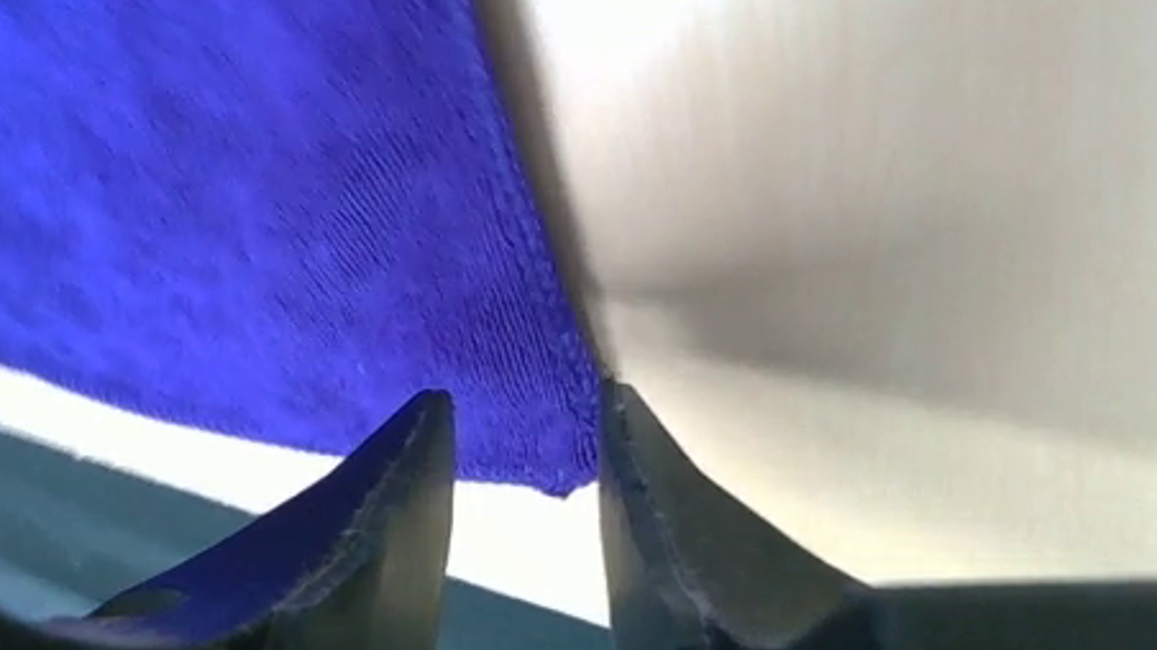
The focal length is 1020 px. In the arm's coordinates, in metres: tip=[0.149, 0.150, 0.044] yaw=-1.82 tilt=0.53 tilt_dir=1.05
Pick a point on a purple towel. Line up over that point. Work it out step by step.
Purple towel: at (121, 111)
Going straight down, the gripper lands at: (603, 307)
Offset right in the image ~ -0.093 m
Offset up in the image ~ 0.016 m
Image right, in the arm's axes = (cos(yaw), sin(yaw)) = (cos(-1.82), sin(-1.82)) = (-0.247, -0.969)
Image up, in the arm's axes = (-sin(yaw), cos(yaw)) = (0.969, -0.247)
Move = offset right * image right + offset up * image up = -0.093 * (-0.247, -0.969) + 0.016 * (0.969, -0.247) = (0.038, 0.086) m
New position = tip + move = (0.149, 0.150) + (0.038, 0.086) = (0.187, 0.236) m
Length of the move = sqrt(0.038**2 + 0.086**2) = 0.094 m
Lined up to begin with (within 0.02 m)? 0.094 >= 0.02, so no
